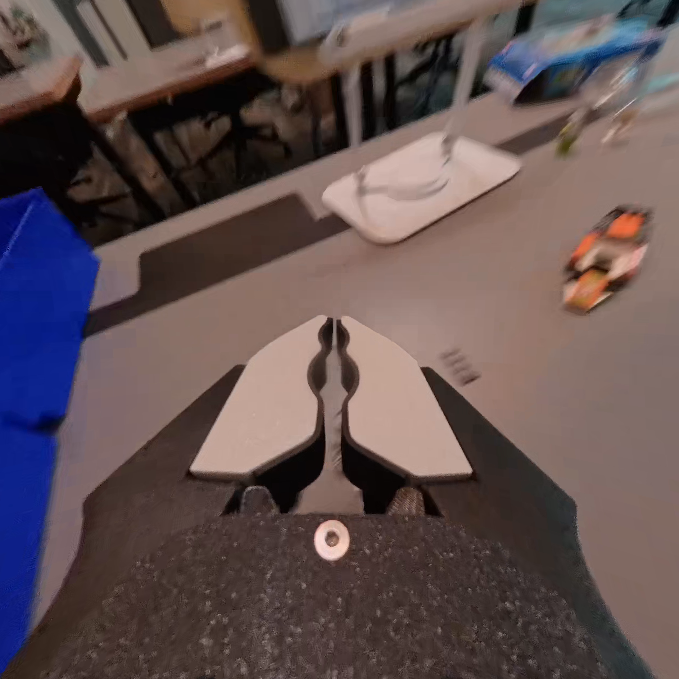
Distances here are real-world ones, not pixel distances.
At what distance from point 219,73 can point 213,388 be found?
1534 mm

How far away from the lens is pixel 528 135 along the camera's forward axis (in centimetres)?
42.2

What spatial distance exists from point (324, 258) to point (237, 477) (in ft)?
1.04

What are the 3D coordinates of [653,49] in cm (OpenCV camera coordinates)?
(45.9, -42.4, 43.0)

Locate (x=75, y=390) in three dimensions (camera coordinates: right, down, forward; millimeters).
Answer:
(-279, 54, 304)

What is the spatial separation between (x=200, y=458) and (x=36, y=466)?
0.30 metres

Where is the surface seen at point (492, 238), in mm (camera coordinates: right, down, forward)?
(168, -110, 321)

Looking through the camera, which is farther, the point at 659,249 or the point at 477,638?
the point at 659,249

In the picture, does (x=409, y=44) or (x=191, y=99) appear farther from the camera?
(x=191, y=99)

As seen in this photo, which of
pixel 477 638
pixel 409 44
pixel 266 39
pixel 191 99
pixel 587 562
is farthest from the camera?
pixel 191 99

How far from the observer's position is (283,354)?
9.9cm

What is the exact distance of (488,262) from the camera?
303 mm

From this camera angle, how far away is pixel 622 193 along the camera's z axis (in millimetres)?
324

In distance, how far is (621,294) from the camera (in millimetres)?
257

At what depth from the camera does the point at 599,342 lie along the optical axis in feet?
0.78

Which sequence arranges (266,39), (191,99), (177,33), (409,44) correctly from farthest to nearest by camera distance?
(177,33) > (191,99) > (409,44) > (266,39)

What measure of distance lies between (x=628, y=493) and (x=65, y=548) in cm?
39.6

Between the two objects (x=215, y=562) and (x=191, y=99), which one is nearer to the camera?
(x=215, y=562)

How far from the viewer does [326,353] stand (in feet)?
0.40

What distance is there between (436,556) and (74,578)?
59mm

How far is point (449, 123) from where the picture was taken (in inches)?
15.37

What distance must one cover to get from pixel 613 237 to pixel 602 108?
0.29m

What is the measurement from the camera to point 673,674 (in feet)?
0.46
